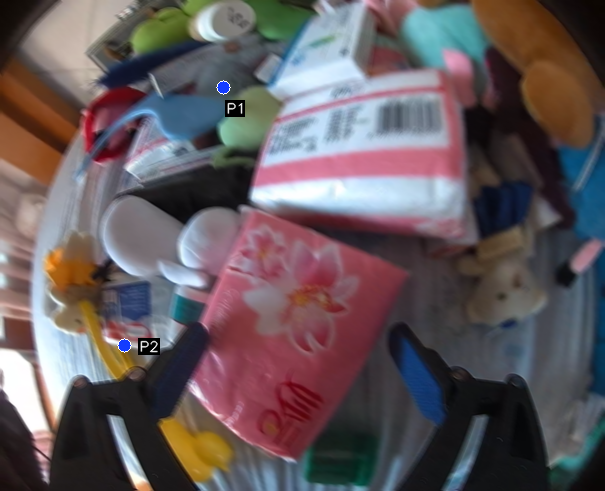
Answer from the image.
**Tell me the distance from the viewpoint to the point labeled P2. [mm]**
135 millimetres

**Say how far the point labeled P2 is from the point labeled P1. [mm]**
219 millimetres

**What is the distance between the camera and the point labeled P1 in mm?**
144 millimetres

